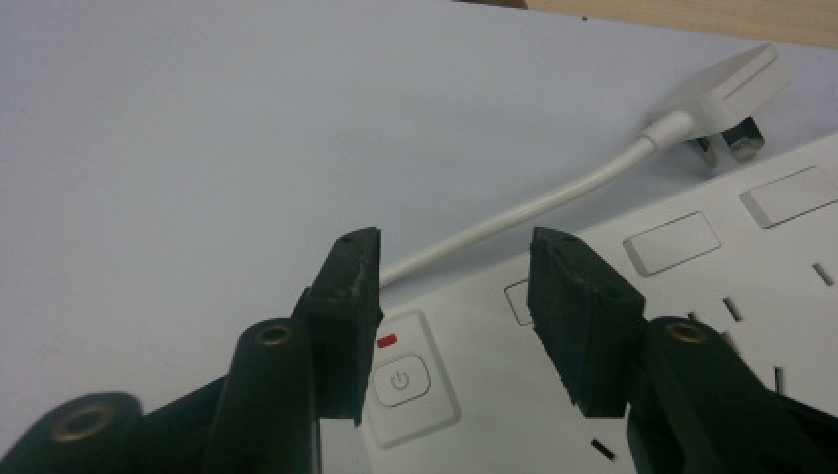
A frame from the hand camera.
Prompt: Is a left pan the correct fix for the white power strip being off-centre?
Response: No

Prompt: If a detector's box for the power button near (400,380) landed squarely on the plug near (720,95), is the box displaced to the left or right of where it belongs?
Response: Right

Prompt: Measuring each object's horizontal distance from the right edge of the image, which is closer, the power button near (400,380) or the plug?
Response: The plug

Prompt: If the image is read out row by row starting from the top, is the power button near (400,380) reached before the white power strip?
Response: No

Prompt: Cutting the print down the middle and keeping only the right piece, would you still have most of the white power strip?
Response: Yes

